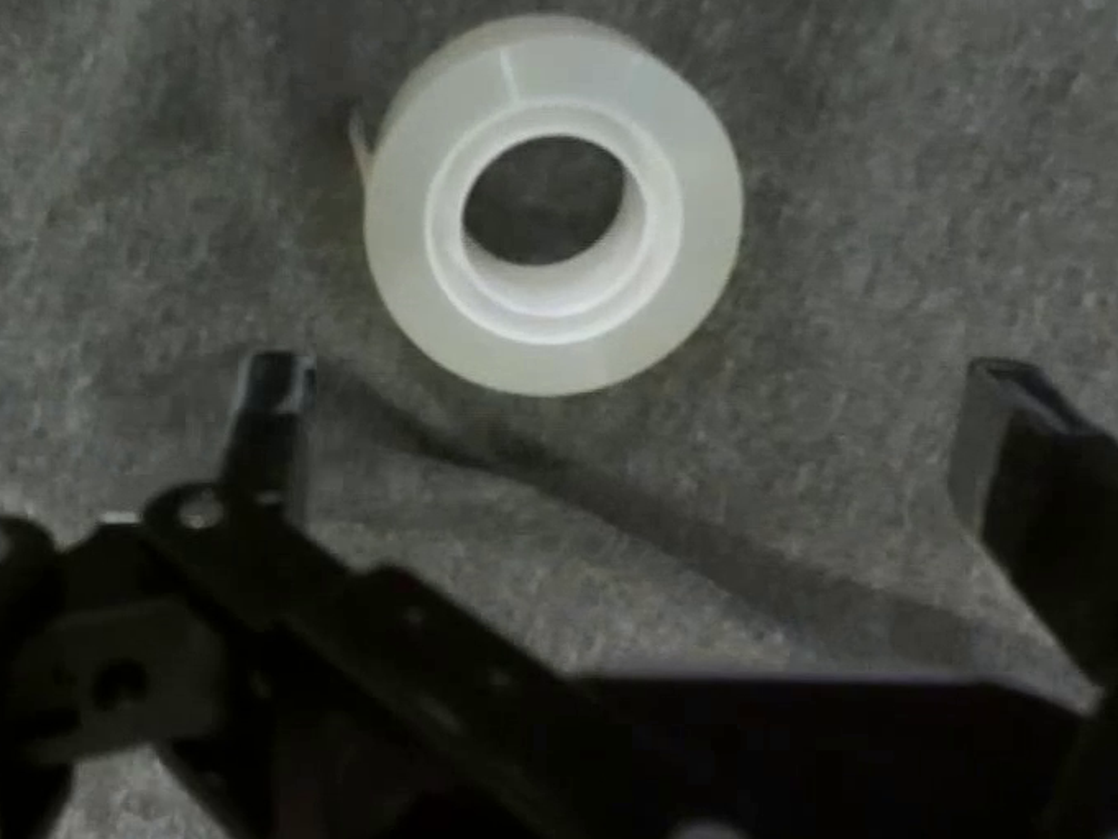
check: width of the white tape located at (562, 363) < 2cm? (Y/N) N.
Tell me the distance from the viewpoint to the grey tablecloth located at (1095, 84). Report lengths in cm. About 18.2cm.
